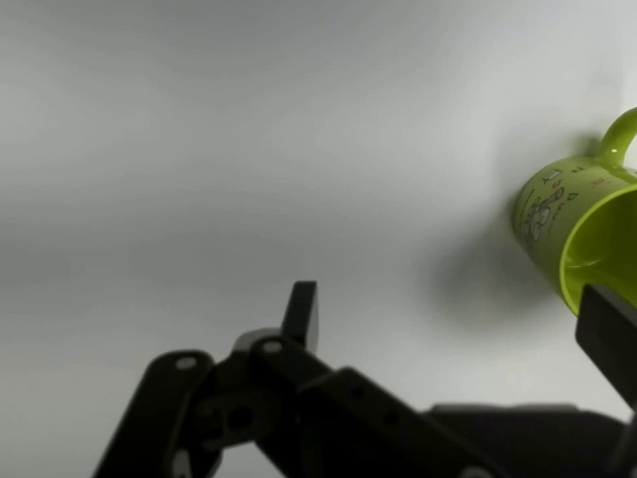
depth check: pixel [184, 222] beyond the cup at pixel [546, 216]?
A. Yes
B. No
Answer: A
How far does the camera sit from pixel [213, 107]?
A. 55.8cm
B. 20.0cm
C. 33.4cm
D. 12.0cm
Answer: C
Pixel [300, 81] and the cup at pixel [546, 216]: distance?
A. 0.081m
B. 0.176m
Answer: B
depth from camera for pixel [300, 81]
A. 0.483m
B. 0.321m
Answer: B
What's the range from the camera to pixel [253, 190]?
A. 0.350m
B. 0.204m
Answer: A
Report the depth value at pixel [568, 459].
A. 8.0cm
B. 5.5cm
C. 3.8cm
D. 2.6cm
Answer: A
